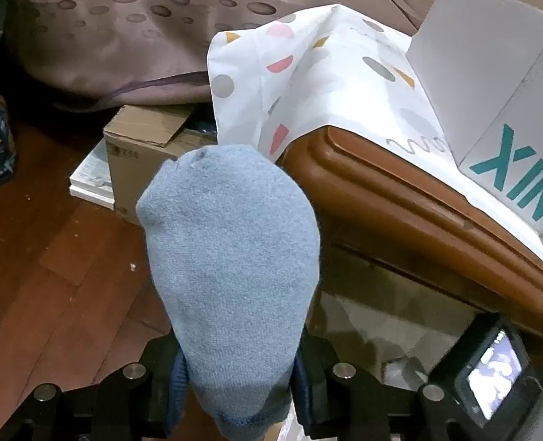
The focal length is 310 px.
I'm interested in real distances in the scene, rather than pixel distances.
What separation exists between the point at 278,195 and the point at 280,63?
1.125 ft

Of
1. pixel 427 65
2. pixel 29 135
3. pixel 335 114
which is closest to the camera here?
pixel 335 114

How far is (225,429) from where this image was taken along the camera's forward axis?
0.096 meters

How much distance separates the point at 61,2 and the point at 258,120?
1.521 feet

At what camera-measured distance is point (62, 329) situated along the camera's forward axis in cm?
43.5

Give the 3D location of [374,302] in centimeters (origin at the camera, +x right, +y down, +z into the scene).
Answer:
(12.8, 9.9, 35.4)

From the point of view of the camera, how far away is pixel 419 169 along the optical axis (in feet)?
0.453

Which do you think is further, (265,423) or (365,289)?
(365,289)

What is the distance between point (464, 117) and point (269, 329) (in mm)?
175

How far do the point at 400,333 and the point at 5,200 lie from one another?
2.758 feet

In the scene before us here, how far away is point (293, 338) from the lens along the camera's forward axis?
0.090 meters

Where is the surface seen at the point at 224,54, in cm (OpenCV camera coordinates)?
(-5.8, -22.4, 36.4)

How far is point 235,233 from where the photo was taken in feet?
0.275

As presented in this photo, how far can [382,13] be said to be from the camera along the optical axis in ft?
1.248

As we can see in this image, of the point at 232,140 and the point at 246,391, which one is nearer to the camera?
the point at 246,391

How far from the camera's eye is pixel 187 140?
473mm

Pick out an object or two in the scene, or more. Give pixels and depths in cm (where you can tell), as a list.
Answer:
- white box (539, 121)
- spotted cloth (316, 72): 19.4 cm
- light blue knitted garment (237, 255): 8.4 cm
- cardboard box (148, 146): 43.6 cm

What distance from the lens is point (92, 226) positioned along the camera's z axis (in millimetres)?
574
